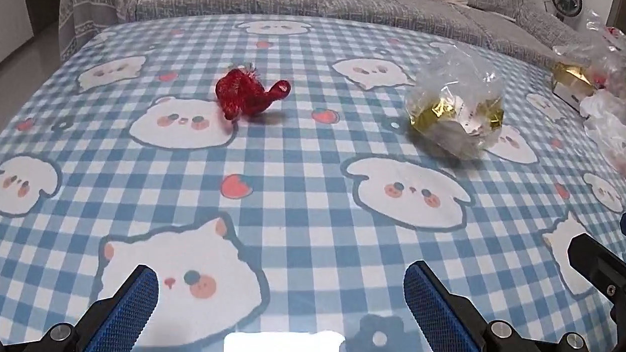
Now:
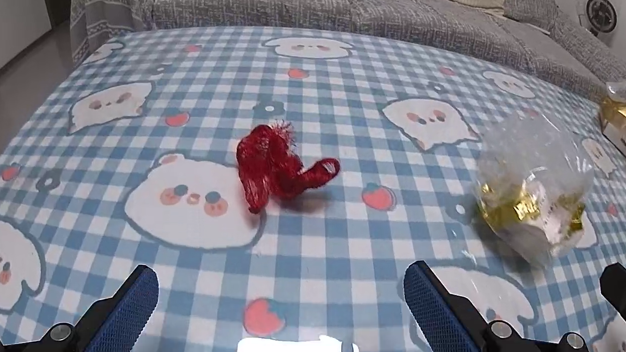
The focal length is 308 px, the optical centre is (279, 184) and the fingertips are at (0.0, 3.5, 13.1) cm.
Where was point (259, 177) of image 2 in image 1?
[233, 101]
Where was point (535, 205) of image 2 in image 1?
[451, 107]
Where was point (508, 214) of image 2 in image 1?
[430, 117]
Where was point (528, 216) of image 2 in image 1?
[445, 114]
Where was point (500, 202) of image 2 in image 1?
[421, 109]
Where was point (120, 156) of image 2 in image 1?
[124, 101]
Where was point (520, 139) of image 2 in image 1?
[438, 68]
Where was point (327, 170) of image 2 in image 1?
[282, 89]
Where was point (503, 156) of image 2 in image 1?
[425, 81]
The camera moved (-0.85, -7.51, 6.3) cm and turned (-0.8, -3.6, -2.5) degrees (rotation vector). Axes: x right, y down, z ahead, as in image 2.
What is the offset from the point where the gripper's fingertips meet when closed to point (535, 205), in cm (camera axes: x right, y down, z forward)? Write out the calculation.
Same point in image 1: (451, 107)
Lens distortion: too large to triangulate
Depth ≈ 15.3 cm
Right of the camera ≈ 17.2 cm
Down from the camera ≈ 1.4 cm
From the fingertips = (right, down, depth) - fingertips = (17.2, 1.4, 15.3) - (0.0, 3.5, 13.1) = (17.2, -2.1, 2.2) cm
Between the fingers? no
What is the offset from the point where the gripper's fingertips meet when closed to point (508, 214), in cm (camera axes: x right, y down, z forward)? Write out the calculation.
Same point in image 1: (430, 117)
Lens distortion: too large to triangulate
Depth ≈ 16.3 cm
Right of the camera ≈ 15.3 cm
Down from the camera ≈ 2.0 cm
From the fingertips = (right, down, depth) - fingertips = (15.3, 2.0, 16.3) - (0.0, 3.5, 13.1) = (15.3, -1.5, 3.2) cm
Between the fingers? no
